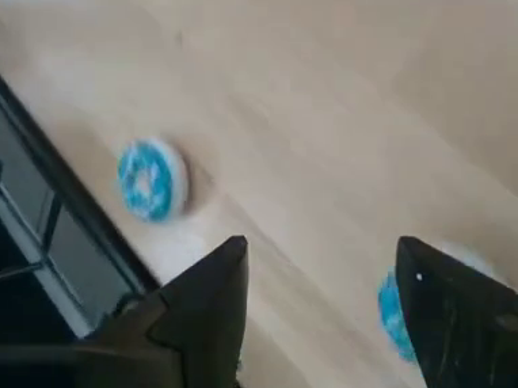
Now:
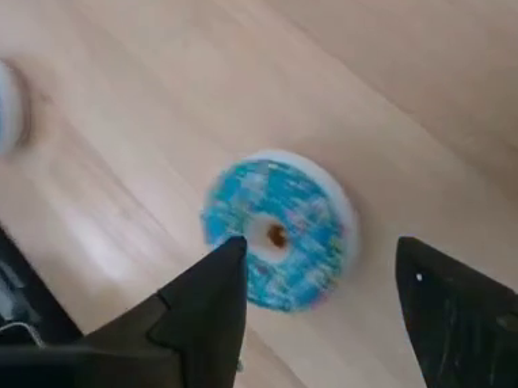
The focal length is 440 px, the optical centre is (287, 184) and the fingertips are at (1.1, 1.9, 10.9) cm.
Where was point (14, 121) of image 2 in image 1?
[180, 195]
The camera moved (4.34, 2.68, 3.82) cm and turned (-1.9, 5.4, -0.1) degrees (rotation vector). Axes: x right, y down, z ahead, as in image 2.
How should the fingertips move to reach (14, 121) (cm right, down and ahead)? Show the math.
Match in image 1: (180, 195)
Lens distortion: small
Without the rotation = (180, 195) rotated by (1.9, -5.4, 0.1) degrees = (135, 180)
Parallax in x = 135 - 14 = 121 px
Pixels from centre = 135 - 287 = -152 px
Depth = (focal length × move right - pixels from centre × move ahead) / parallax = (440 × 4.34 - (-152) × 3.82) / 121 = (1909.6 - (-580.64)) / 121 = 2490.24 / 121 = 20.6 cm
Right of the camera = (x - centre x) × depth / focal length = (14 - 287) × 20.6 / 440 = -12.8 cm
Down from the camera = (y - centre y) × depth / focal length = (121 - 184) × 20.6 / 440 = -2.9 cm
Offset = (right, down, depth) - fingertips = (-12.8, -2.9, 20.6) - (1.1, 1.9, 10.9) = (-13.9, -4.8, 9.7) cm
Is that point where the fingertips would close? no
